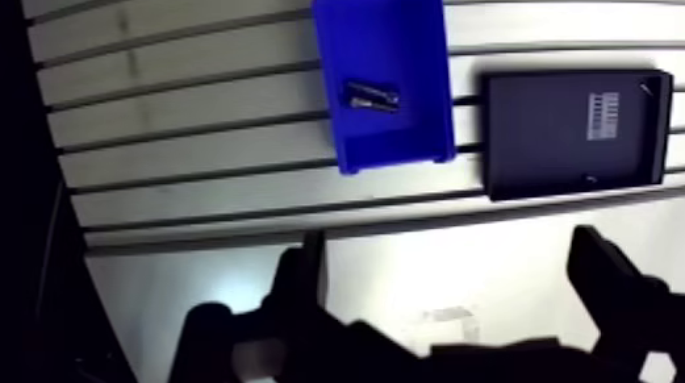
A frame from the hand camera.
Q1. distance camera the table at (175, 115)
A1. 49.2 cm

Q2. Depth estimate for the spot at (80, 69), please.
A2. 47.4 cm

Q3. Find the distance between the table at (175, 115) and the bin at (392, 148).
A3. 22.2 cm

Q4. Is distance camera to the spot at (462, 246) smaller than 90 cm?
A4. yes

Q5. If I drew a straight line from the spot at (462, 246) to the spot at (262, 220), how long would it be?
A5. 21.7 cm

